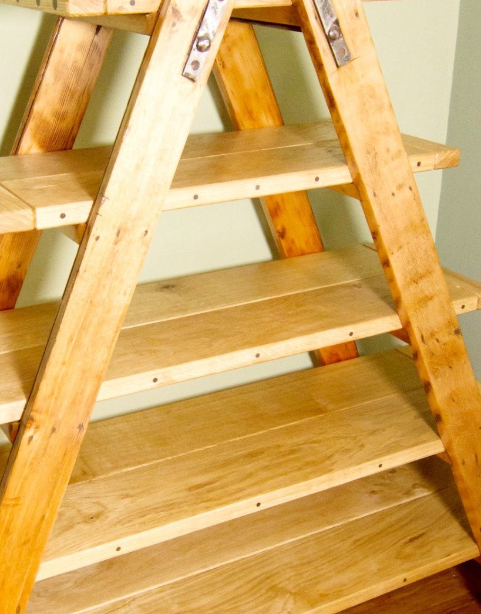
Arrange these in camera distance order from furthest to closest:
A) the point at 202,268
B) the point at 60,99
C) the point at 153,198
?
1. the point at 202,268
2. the point at 60,99
3. the point at 153,198

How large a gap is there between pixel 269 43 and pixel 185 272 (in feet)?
1.47

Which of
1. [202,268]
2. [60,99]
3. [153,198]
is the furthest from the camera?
[202,268]

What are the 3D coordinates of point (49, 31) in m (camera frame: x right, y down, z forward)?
(-0.30, -0.44, 1.53)

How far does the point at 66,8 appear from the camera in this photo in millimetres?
1084

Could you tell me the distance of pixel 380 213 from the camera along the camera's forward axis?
1.41m

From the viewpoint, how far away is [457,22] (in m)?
1.96

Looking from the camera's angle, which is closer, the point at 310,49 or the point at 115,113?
the point at 310,49

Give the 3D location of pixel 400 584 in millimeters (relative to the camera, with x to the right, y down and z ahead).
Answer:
(287, 495, 1653)

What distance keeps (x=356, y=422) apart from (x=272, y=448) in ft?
0.58

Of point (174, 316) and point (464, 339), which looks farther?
point (464, 339)

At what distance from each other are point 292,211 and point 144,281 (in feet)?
1.02

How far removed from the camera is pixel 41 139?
149 cm

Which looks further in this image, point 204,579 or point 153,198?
point 204,579

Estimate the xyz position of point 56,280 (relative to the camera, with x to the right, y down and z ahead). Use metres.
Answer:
(-0.33, -0.05, 1.68)

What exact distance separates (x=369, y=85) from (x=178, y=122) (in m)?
0.32

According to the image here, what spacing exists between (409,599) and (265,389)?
1.94ft

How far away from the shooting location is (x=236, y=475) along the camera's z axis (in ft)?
4.92

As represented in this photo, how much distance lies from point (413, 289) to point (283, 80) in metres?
0.55

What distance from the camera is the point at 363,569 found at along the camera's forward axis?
1660mm

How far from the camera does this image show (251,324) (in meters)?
1.45

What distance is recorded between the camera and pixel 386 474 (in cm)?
192

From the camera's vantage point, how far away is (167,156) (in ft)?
3.82
